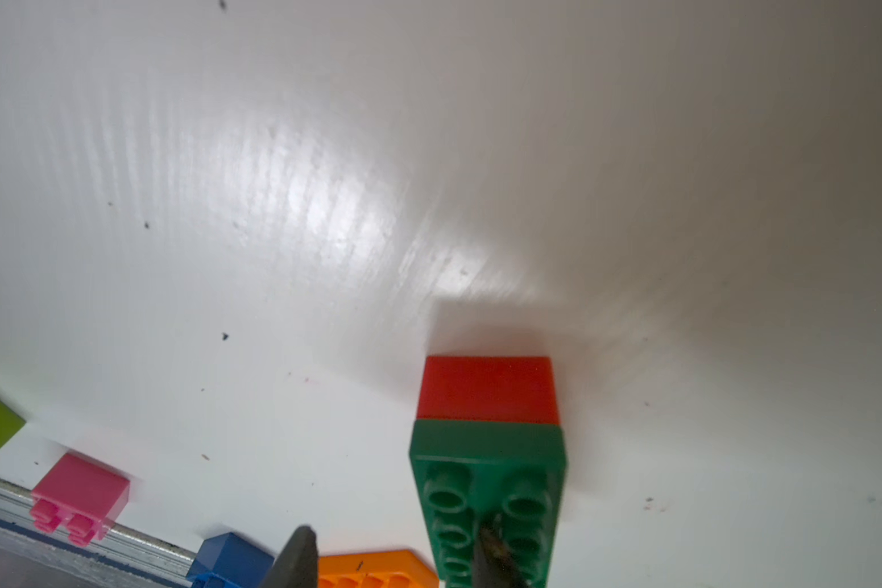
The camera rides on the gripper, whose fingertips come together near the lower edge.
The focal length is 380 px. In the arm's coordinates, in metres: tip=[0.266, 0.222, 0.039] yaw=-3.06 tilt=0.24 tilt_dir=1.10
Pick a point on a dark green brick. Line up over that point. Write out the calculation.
Dark green brick: at (489, 473)
Spot straight below the gripper: (407, 428)
Error right in the picture ≈ 0.019 m
Error up in the picture ≈ 0.028 m, after correcting for the viewing angle (in raw pixels, the point is below the landing spot)
Picture right, in the arm's axes = (cos(yaw), sin(yaw)) = (cos(-3.06), sin(-3.06)) = (-0.997, -0.082)
Picture up, in the arm's axes = (-sin(yaw), cos(yaw)) = (0.082, -0.997)
Move = error right × picture right + error up × picture up = 0.019 × (-0.997, -0.082) + 0.028 × (0.082, -0.997) = (-0.017, -0.029) m
Target = tip + move = (0.266, 0.222) + (-0.017, -0.029) = (0.249, 0.193) m
Distance to move = √((-0.017)² + (-0.029)²) = 0.034 m
Lined up already (within 0.02 m)? 0.034 ≥ 0.02, so no
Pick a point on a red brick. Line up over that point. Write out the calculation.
Red brick: at (489, 387)
Spot straight below the gripper: (407, 428)
Error right in the picture ≈ 0.020 m
Error up in the picture ≈ 0.033 m
Picture right, in the arm's axes = (cos(yaw), sin(yaw)) = (cos(-3.06), sin(-3.06)) = (-0.997, -0.082)
Picture up, in the arm's axes = (-sin(yaw), cos(yaw)) = (0.082, -0.997)
Move = error right × picture right + error up × picture up = 0.020 × (-0.997, -0.082) + 0.033 × (0.082, -0.997) = (-0.017, -0.035) m
Target = tip + move = (0.266, 0.222) + (-0.017, -0.035) = (0.249, 0.187) m
Distance to move = √((-0.017)² + (-0.035)²) = 0.039 m
Lined up already (within 0.02 m)? 0.039 ≥ 0.02, so no
